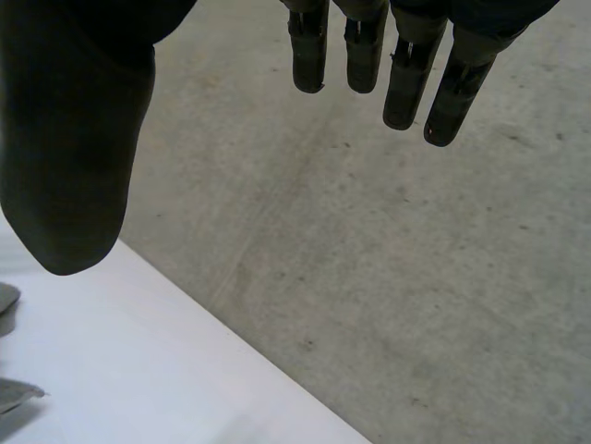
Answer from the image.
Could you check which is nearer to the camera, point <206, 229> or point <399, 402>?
Point <399, 402>.
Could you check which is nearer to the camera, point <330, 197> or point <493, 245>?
Point <493, 245>.
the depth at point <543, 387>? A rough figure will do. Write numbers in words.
Twenty-two inches.
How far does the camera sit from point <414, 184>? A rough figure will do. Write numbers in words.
Twenty-five inches.
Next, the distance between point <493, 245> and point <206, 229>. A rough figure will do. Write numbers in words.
Twenty-one inches.
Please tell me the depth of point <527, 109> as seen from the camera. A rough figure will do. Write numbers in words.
Twenty-three inches.
